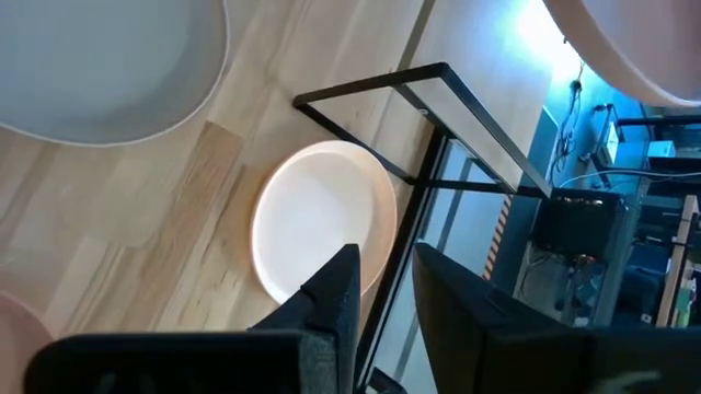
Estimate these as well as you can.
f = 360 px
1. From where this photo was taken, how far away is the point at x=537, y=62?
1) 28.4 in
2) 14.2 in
2)
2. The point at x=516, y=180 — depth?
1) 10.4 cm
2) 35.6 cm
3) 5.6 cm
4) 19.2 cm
2)
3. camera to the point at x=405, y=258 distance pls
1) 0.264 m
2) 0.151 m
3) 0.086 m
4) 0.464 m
4)
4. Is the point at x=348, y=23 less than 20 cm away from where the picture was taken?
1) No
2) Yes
1)
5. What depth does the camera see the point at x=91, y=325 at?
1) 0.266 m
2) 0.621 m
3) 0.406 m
1)
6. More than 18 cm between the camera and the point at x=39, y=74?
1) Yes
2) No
1)
